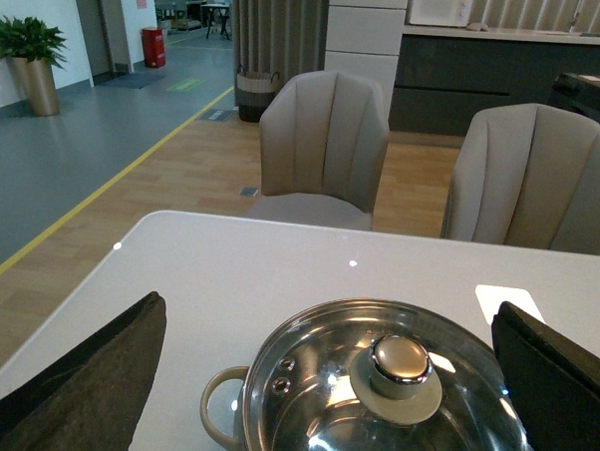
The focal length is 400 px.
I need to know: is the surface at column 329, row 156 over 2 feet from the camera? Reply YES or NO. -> YES
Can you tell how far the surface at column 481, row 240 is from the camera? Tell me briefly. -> About 4.0 feet from the camera.
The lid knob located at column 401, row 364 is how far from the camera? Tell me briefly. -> Looks like 0.9 feet.
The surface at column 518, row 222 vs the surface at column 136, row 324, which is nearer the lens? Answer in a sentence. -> The surface at column 136, row 324 is in front.
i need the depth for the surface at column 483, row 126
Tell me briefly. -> Estimated at 3.6 feet.
